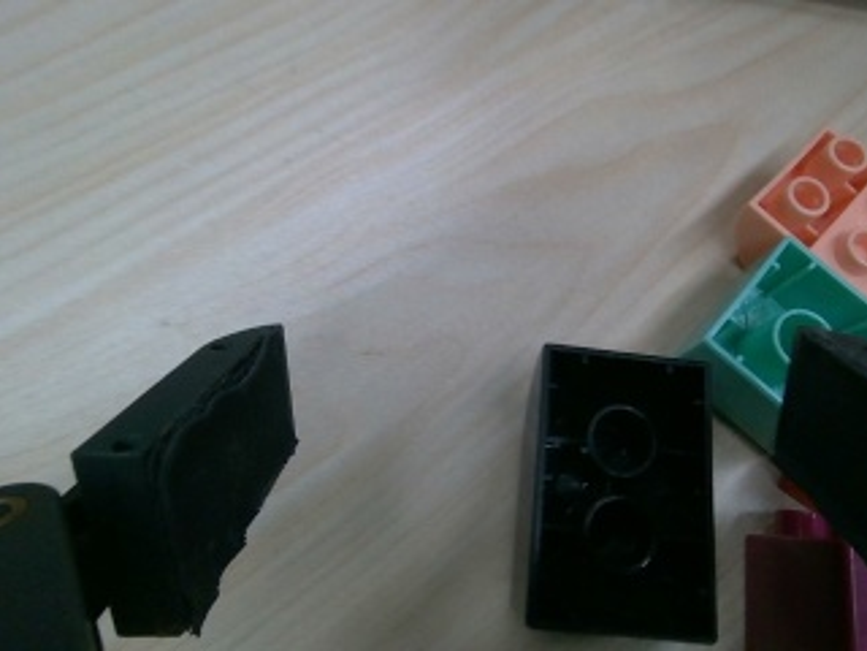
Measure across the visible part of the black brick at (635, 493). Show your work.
Physical size ≈ 3.2 cm
Endpoints: (532, 493), (711, 493)
Size in the image = 711 - 532 = 179 px
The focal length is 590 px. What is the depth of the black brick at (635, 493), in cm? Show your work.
Distance = focal length · physical size / size in the image = 590 · 3.2 / 179 = 10.5 cm
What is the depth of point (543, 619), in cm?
9.7
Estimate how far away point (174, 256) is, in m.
0.132
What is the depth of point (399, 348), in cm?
13.0
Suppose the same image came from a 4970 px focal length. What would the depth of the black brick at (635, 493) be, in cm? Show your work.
Distance = focal length · physical size / size in the image = 4970 · 3.2 / 179 = 88.8 cm
